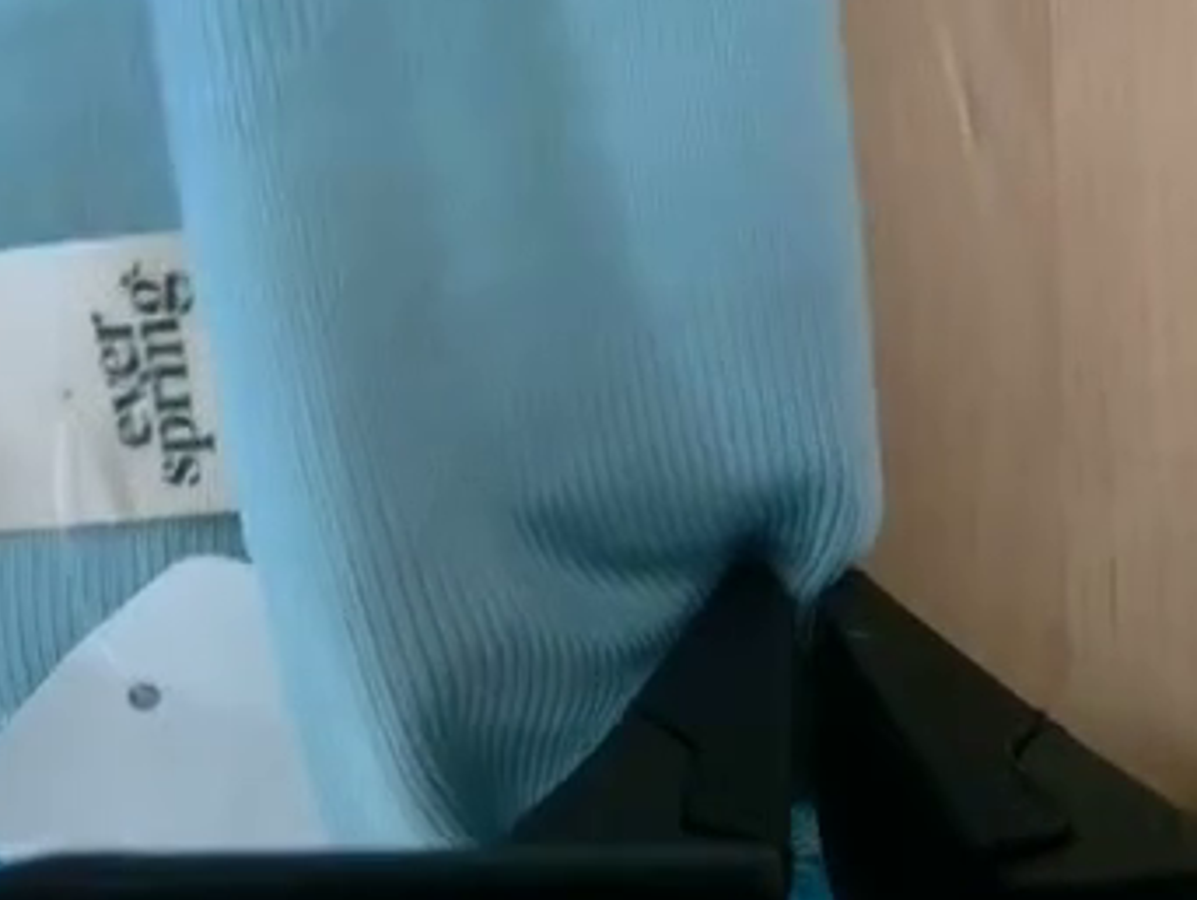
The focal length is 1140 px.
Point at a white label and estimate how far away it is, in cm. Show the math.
Position in the image: (43, 362)
Edges: (33, 251), (58, 527)
Size in pixels = √((58 - 33)² + (527 - 251)²) = 277 px
Actual size ≈ 2.5 cm
Distance = focal length · actual size / size in pixels = 1140 · 2.5 / 277 = 10.3 cm
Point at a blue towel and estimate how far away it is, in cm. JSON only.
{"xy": [425, 162], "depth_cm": 9.6}
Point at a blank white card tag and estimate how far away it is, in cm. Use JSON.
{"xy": [145, 758], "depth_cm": 10.1}
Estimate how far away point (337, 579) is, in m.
0.097
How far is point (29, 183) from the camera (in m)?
0.100
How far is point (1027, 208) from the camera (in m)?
0.093
